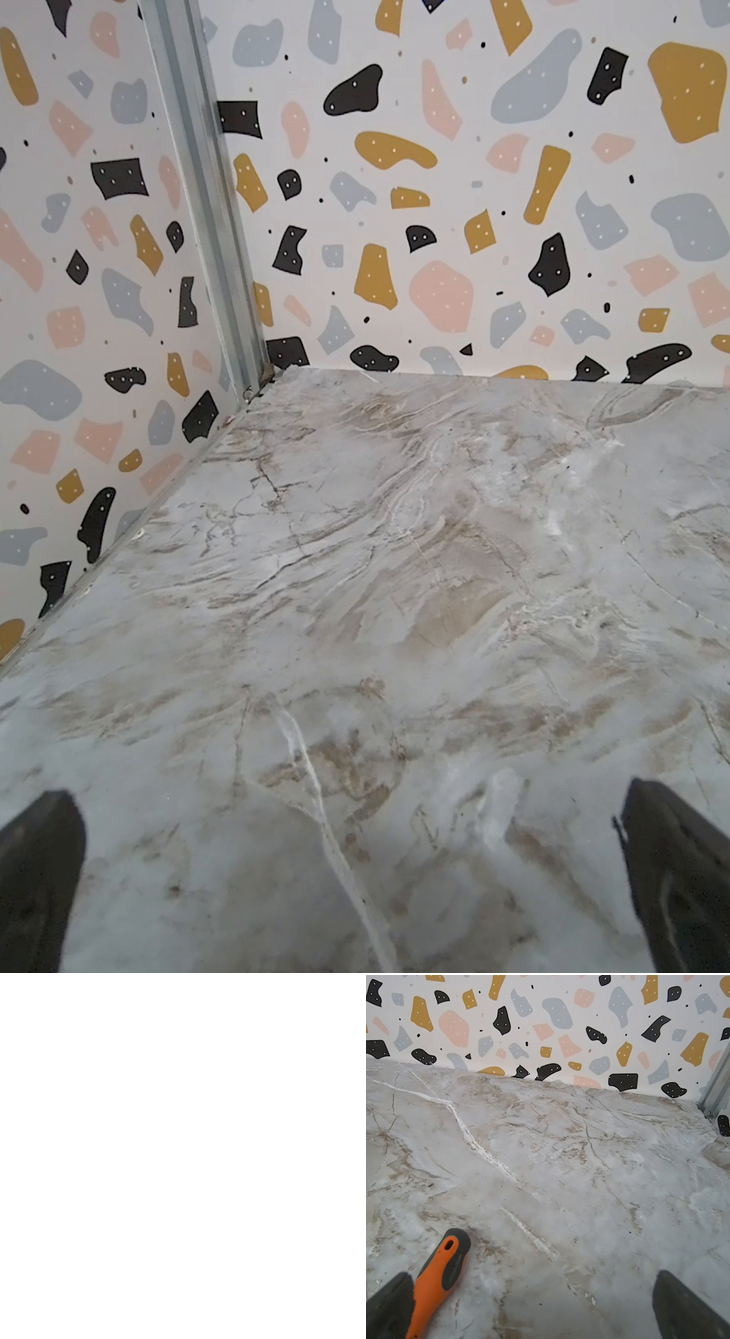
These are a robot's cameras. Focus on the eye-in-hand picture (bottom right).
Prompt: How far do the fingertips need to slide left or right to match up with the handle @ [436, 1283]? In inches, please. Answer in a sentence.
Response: Laterally, the handle @ [436, 1283] lies away from the gripper tips by 2.5 inches left.

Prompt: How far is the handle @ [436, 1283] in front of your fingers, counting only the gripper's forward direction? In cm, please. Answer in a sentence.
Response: The remaining forward travel before the fingers are even with the handle @ [436, 1283] is 4.5 centimetres.

